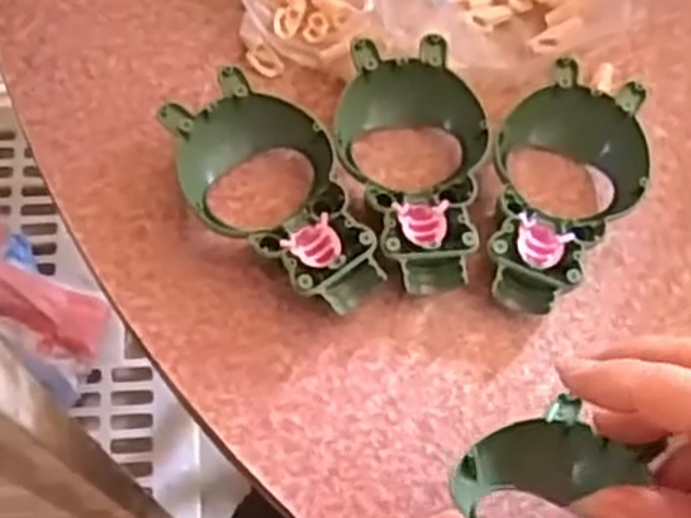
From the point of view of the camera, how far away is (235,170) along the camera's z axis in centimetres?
35.8

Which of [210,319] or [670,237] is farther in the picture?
[670,237]

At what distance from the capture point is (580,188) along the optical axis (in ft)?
1.230

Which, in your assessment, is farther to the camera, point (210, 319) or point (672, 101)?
point (672, 101)

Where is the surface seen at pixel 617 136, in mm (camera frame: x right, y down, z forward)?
(109, -49, 362)

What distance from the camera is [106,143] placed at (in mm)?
357

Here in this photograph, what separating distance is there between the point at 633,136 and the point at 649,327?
2.99 inches

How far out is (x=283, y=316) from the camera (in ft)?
1.101

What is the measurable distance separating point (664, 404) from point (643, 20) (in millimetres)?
242

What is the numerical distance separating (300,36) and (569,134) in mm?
119

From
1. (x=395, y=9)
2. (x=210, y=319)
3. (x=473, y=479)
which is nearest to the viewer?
(x=473, y=479)

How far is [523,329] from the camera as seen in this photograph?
0.345m

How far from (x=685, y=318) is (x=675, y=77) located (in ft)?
0.376

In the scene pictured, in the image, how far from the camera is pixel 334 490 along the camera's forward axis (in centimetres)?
31.1

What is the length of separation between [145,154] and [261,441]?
0.127m

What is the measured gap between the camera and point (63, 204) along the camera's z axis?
13.56 inches

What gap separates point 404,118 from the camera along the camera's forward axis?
0.364 metres

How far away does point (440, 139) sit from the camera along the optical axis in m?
0.374

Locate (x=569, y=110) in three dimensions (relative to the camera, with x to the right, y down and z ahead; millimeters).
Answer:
(91, -60, 366)

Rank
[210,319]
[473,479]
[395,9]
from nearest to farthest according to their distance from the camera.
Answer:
[473,479] < [210,319] < [395,9]

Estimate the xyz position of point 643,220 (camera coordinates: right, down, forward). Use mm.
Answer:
(122, -16, 372)

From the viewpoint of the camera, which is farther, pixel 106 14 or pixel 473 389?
pixel 106 14

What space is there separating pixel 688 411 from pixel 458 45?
0.212 metres
